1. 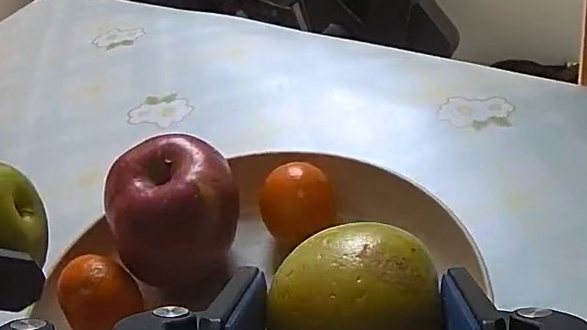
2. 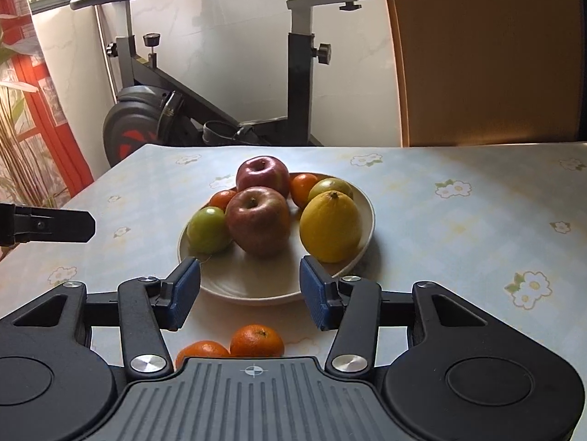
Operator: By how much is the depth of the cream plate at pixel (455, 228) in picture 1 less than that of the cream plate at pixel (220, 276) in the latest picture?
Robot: 0.053 m
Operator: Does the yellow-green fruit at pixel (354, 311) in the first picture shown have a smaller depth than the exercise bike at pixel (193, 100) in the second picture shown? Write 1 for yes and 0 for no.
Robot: 1
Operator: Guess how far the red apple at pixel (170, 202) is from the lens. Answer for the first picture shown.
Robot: roughly 0.259 m
